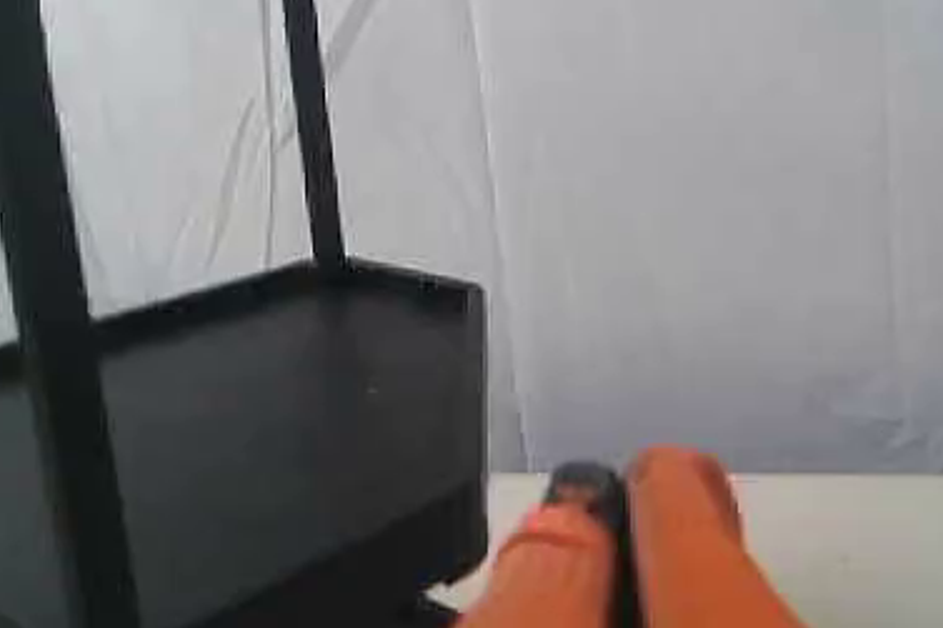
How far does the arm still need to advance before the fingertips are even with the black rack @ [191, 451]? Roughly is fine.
21 centimetres

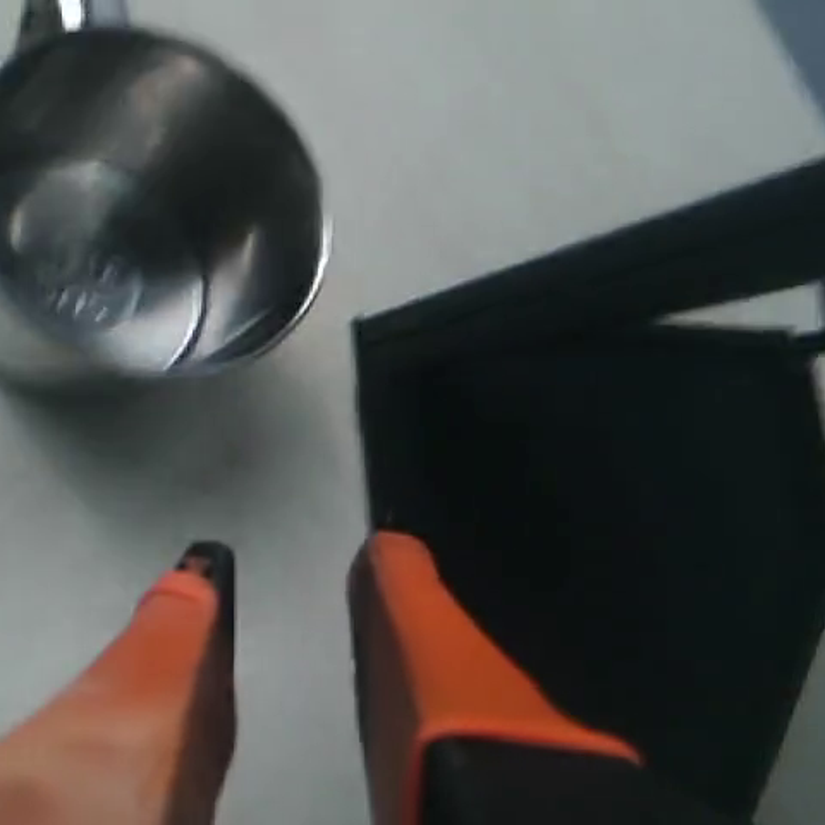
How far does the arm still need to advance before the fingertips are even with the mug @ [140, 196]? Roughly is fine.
14 centimetres

